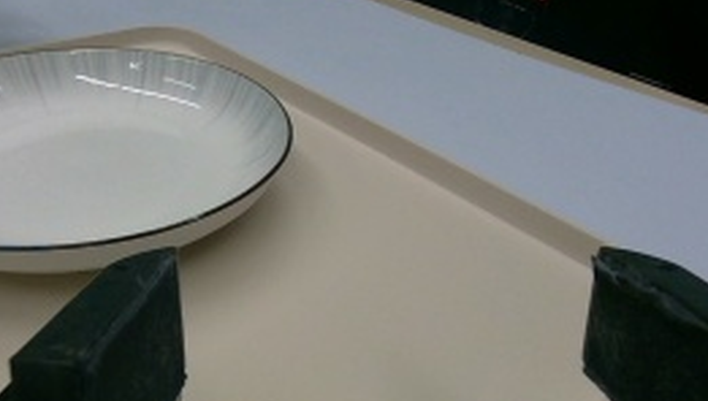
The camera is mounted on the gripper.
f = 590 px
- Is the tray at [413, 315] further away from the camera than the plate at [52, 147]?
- no
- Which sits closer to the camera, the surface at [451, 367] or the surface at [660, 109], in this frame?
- the surface at [451, 367]
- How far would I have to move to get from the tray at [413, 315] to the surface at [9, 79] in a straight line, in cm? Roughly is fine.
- 24 centimetres
